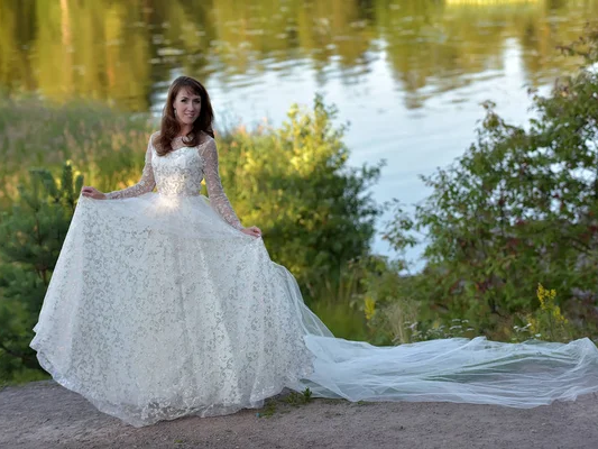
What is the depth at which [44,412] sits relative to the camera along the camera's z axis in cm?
594

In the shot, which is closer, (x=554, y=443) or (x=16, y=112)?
(x=554, y=443)

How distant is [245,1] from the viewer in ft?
124

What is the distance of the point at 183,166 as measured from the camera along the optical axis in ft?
17.9

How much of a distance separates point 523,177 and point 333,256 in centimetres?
434

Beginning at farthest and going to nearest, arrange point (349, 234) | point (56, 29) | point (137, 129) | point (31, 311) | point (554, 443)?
point (56, 29) > point (137, 129) > point (349, 234) > point (31, 311) > point (554, 443)

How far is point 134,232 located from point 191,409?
102cm

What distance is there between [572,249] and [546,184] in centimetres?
59

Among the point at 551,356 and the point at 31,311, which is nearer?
the point at 551,356

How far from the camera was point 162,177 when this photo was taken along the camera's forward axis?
5514 mm

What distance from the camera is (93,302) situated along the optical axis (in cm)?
537

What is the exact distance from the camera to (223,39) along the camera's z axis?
31.9m

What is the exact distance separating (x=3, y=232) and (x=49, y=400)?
5.13 feet

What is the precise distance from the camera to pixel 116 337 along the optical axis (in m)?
5.35

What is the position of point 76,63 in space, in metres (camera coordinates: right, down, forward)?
(-6.30, -4.56, 27.78)

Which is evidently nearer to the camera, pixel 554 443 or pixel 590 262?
pixel 554 443

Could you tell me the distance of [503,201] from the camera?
28.0 feet

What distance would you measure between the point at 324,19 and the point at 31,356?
1130 inches

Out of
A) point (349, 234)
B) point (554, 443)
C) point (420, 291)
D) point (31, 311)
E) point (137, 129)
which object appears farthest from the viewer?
point (137, 129)

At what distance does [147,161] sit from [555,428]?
2659 millimetres

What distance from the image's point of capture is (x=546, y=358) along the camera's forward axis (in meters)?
5.88

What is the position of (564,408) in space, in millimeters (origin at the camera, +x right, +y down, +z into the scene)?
(1410, 973, 5230)

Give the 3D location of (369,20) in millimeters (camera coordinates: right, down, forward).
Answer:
(2533, -7298, 35255)
